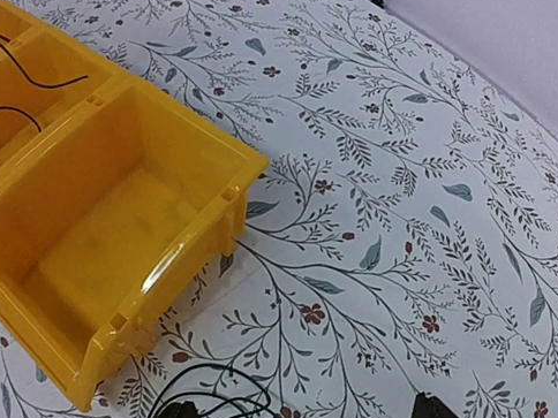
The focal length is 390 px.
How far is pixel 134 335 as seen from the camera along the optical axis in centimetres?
19.0

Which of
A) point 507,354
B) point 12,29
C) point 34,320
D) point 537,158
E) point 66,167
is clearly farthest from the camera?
point 537,158

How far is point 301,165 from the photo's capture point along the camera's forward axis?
0.325 meters

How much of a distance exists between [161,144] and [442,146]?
0.260 m

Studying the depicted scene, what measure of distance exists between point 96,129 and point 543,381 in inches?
15.33

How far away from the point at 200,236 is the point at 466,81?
39.3cm

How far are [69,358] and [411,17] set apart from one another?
564 millimetres

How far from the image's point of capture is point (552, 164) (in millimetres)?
380

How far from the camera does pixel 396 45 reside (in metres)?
0.439

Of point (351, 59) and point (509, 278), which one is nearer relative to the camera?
point (509, 278)

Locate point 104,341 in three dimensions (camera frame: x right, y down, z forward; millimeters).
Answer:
(-82, 61, 165)

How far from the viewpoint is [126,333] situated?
0.578 feet

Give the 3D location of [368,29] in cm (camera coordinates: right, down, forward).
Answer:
(11.0, -22.6, 44.9)

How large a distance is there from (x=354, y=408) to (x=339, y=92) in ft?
0.942

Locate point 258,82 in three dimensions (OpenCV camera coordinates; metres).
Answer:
(-0.020, -0.123, 0.370)

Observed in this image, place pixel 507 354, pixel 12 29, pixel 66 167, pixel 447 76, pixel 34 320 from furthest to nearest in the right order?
pixel 447 76
pixel 12 29
pixel 507 354
pixel 66 167
pixel 34 320

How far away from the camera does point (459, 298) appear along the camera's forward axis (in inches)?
11.06

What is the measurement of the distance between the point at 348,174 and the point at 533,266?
0.193 m

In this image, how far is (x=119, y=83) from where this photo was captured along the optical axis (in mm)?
244

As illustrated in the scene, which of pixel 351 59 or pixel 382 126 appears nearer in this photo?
pixel 382 126

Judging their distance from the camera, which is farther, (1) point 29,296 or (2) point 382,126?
(2) point 382,126

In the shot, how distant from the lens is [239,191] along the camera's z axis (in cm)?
21.5

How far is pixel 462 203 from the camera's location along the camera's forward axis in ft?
1.081
